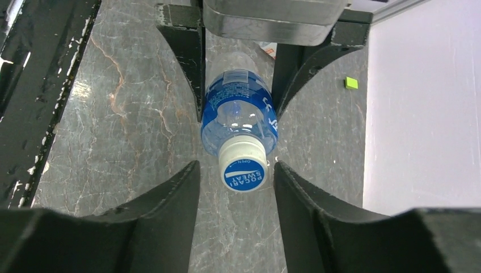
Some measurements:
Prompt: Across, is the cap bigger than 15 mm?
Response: Yes

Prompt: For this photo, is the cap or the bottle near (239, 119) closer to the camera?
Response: cap

